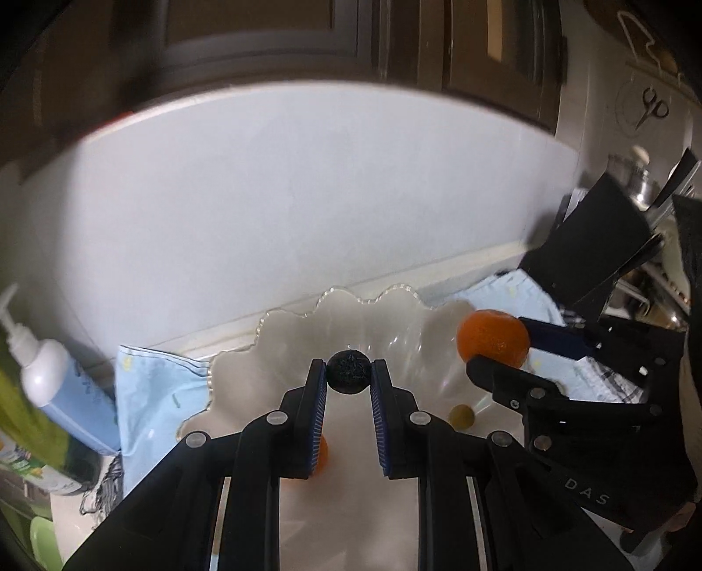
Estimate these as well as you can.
whether the spot at (527, 269) is farther from the viewer than the spot at (180, 214)
yes
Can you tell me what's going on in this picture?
A black gripper holds a dark round object over a scalloped white bowl on a kitchen counter, with orange fruits, a pump bottle and a knife block around it.
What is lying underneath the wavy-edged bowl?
A light blue cloth
Is the small dark round fruit @ (348, 371) at less than 8 cm from the camera?
no
Give me the range from the camera to the spot at (218, 218). In cm, please.
approx. 16.8 cm
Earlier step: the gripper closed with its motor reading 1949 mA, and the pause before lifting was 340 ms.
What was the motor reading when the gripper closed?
1949 mA
Estimate the camera's range to the spot at (434, 424). In cm, please.
approx. 7.2 cm
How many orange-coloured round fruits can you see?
Two
